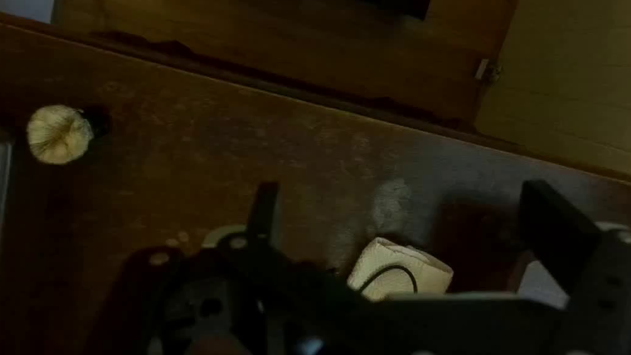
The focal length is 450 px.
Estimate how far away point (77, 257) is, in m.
0.549
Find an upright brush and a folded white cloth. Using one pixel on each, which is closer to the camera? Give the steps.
Upright brush: pixel (60, 135), depth ≈ 42.0 cm
Folded white cloth: pixel (397, 281), depth ≈ 59.0 cm
Depths: 42.0 < 59.0
Closer to the camera: upright brush
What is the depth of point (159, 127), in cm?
52.5
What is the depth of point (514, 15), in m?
1.504
